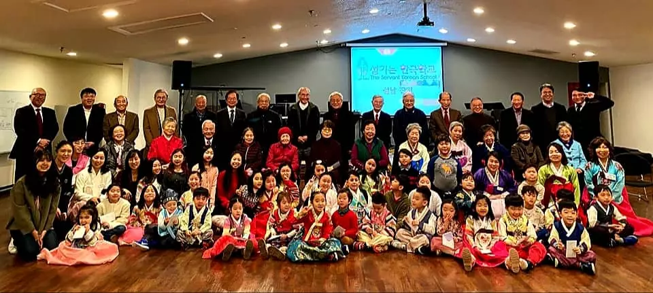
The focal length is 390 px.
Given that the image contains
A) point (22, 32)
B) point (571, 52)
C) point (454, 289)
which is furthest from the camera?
point (571, 52)

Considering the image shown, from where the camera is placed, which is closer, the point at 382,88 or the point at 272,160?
the point at 272,160

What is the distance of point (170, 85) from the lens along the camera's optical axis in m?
9.72

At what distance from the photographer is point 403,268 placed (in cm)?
306

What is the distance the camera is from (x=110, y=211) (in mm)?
3865

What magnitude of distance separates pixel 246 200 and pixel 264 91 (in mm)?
6867

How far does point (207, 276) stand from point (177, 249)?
0.83 m

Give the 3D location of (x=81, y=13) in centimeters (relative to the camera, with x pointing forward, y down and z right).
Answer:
(485, -165, -305)

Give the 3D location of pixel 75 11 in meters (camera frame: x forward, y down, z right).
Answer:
(4.71, -1.64, -3.03)

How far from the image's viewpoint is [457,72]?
10.5m

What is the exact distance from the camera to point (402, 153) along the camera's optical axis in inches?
164

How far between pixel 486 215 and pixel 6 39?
7.17m

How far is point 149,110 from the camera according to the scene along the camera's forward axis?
193 inches

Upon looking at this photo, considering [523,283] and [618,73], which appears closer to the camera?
[523,283]

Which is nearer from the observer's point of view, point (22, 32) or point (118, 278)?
point (118, 278)

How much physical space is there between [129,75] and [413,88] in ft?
21.9

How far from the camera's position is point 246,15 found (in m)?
6.02

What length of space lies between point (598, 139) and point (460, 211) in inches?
70.4

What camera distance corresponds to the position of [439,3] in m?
6.78

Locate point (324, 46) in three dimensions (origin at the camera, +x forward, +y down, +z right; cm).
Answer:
(1044, -268, -5)

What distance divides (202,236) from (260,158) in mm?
1178

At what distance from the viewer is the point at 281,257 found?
324 centimetres

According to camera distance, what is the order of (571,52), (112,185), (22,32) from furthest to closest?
(571,52), (22,32), (112,185)
